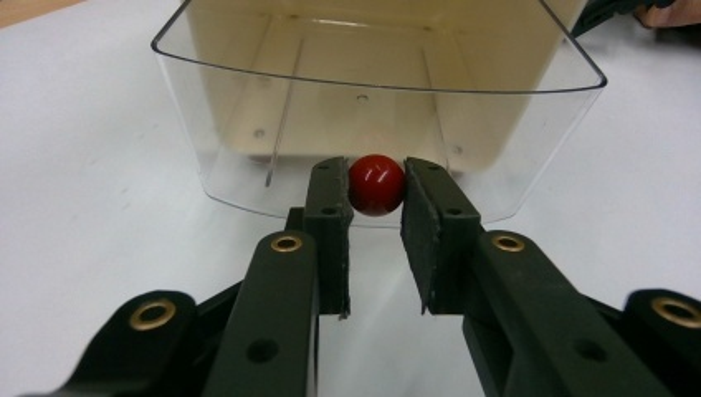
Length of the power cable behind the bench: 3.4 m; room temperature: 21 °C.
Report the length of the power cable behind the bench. 3.4 m
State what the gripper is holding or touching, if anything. The gripper is holding a shiny red ball-shaped object between its two jaws.
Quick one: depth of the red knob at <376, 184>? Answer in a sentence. I'd estimate 10.5 cm.
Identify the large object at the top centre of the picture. It is a clear plastic container with an open top and a cream-coloured area visible through it.
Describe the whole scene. A black two-jawed gripper reaches over a white surface with a small, glossy red round object between its fingertips. Just beyond it is a clear, open-topped plastic container with something cream-coloured showing through. Part of a dark object and what looks like skin are visible at the top right corner.
